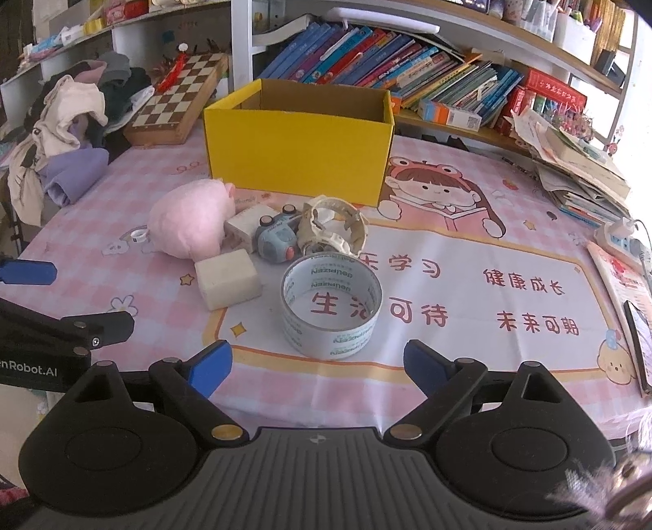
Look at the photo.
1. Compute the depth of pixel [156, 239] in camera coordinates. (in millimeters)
The camera is separated from pixel [156, 239] by 274mm.
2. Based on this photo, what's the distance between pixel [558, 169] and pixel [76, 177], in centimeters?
The distance from pixel [558, 169] to pixel [76, 177] is 87.3cm.
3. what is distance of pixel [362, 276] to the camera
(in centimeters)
Pixel [362, 276] is at a depth of 26.6cm.
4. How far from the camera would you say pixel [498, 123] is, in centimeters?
The z-distance from the camera to pixel [498, 123] is 60.5cm.
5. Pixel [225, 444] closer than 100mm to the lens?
yes
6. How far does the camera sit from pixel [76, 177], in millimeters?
From the lens, pixel [76, 177] is about 377mm away.
